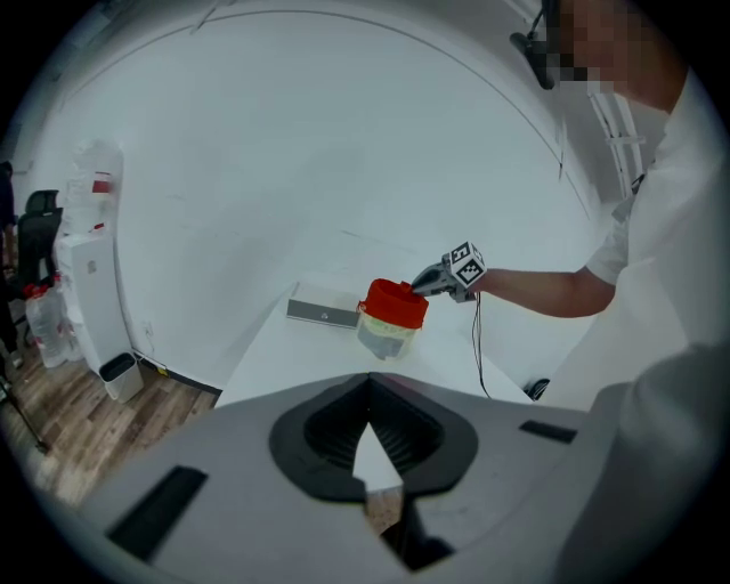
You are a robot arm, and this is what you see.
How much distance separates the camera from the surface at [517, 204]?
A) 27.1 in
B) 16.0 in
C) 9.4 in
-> A) 27.1 in
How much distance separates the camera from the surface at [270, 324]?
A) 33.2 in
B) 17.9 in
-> B) 17.9 in
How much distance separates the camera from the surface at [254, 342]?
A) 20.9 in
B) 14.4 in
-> B) 14.4 in
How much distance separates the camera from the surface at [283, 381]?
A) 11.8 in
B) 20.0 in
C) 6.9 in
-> A) 11.8 in
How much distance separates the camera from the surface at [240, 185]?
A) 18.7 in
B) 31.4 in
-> A) 18.7 in
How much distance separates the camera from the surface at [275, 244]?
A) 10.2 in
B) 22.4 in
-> B) 22.4 in
